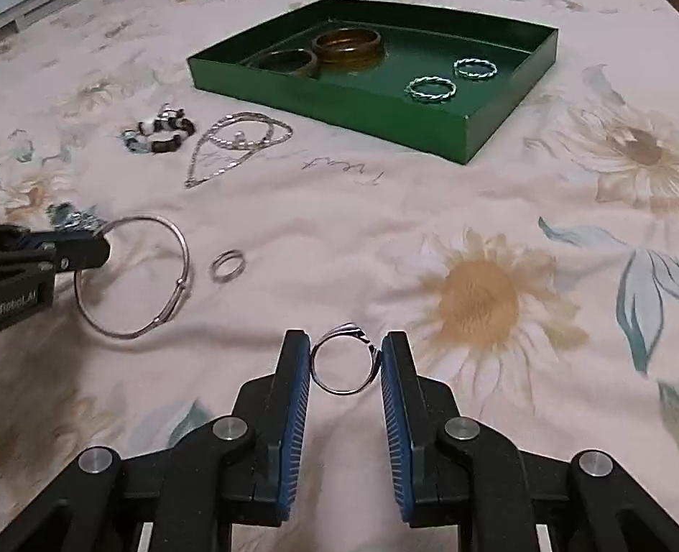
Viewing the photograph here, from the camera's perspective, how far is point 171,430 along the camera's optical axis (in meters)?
0.173

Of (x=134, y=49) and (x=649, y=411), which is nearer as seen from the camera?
(x=649, y=411)

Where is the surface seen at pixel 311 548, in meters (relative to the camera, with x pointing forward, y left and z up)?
(0.134, 0.010, -0.096)

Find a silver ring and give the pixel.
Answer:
(335, 389)

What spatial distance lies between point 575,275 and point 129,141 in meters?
0.348

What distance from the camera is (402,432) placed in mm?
84

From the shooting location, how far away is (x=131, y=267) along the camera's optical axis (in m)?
0.243

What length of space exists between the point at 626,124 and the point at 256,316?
286 mm

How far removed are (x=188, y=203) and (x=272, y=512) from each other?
241 millimetres

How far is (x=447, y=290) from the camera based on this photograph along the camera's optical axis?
7.79 inches

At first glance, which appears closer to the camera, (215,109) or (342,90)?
(342,90)

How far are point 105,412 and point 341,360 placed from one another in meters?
0.114

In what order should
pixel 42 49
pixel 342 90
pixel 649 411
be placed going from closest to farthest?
pixel 649 411 → pixel 342 90 → pixel 42 49

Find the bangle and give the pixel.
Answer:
(185, 256)

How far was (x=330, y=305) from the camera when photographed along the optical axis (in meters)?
0.204

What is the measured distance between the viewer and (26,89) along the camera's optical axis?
0.535 meters

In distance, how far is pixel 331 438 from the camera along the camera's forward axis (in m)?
0.162

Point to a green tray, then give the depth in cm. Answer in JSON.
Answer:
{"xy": [335, 105], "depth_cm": 29.9}

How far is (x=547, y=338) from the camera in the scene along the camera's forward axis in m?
0.170

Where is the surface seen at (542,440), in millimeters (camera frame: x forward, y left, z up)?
(144, -74, -63)
